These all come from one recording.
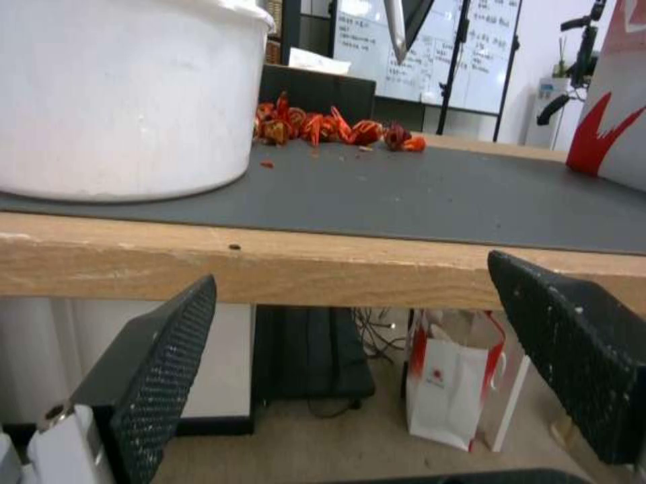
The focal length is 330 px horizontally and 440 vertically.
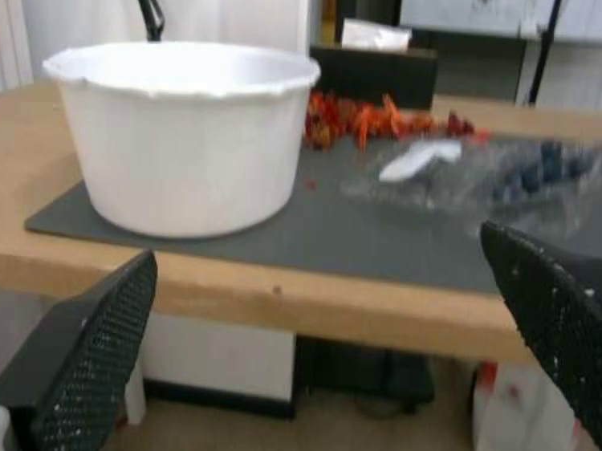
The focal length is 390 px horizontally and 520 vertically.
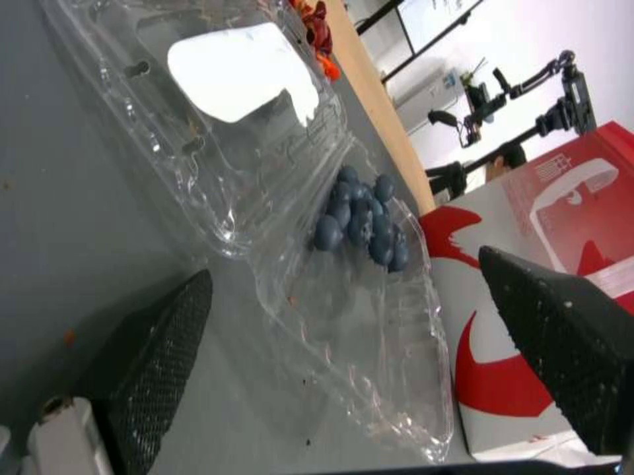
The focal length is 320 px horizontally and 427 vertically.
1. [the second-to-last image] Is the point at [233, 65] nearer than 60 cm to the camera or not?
Yep
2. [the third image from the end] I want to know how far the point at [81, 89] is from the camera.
About 16.1 cm
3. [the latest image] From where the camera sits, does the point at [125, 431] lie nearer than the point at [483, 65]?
Yep
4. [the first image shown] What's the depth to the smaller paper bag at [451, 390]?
About 105.0 cm
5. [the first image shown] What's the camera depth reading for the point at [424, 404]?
About 108.7 cm
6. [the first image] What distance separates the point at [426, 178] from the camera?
About 36.7 cm
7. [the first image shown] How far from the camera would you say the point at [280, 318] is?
About 122.8 cm
